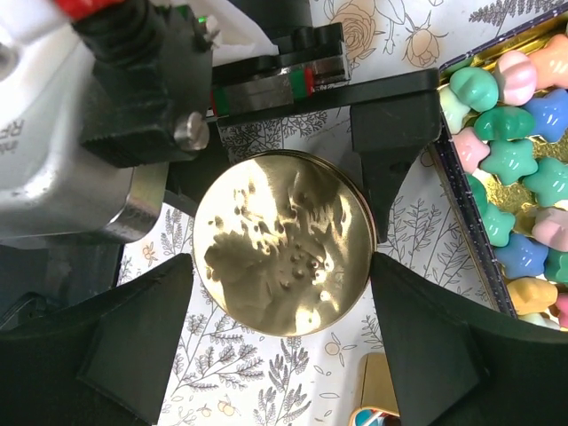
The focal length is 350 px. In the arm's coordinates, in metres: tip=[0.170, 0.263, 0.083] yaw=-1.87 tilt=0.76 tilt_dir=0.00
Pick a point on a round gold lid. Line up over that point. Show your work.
Round gold lid: pixel (285, 240)
Where the gripper would land: (283, 259)
Error right in the picture ≈ 0.001 m
Error up in the picture ≈ 0.009 m
Picture right, in the arm's axes = (cos(yaw), sin(yaw)) = (cos(-1.87), sin(-1.87)) = (-0.295, -0.956)
Picture up, in the arm's axes = (-sin(yaw), cos(yaw)) = (0.956, -0.295)
Move = error right × picture right + error up × picture up = 0.001 × (-0.295, -0.956) + 0.009 × (0.956, -0.295) = (0.008, -0.004) m
Goal = tip + move = (0.170, 0.263) + (0.008, -0.004) = (0.178, 0.259) m
Length of the move = √(0.008² + (-0.004)²) = 0.009 m
Lined up before moving (within 0.02 m)? 0.009 < 0.02, so yes
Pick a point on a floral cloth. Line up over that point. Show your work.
Floral cloth: pixel (240, 376)
Where the gripper would land: (283, 259)
Error right in the picture ≈ -0.052 m
Error up in the picture ≈ -0.111 m
Picture right, in the arm's axes = (cos(yaw), sin(yaw)) = (cos(-1.87), sin(-1.87)) = (-0.295, -0.956)
Picture up, in the arm's axes = (-sin(yaw), cos(yaw)) = (0.956, -0.295)
Move = error right × picture right + error up × picture up = -0.052 × (-0.295, -0.956) + (-0.111) × (0.956, -0.295) = (-0.091, 0.082) m
Goal = tip + move = (0.170, 0.263) + (-0.091, 0.082) = (0.079, 0.345) m
Length of the move = √((-0.091)² + 0.082²) = 0.122 m
Lined up before moving (within 0.02 m)? 0.122 ≥ 0.02, so no
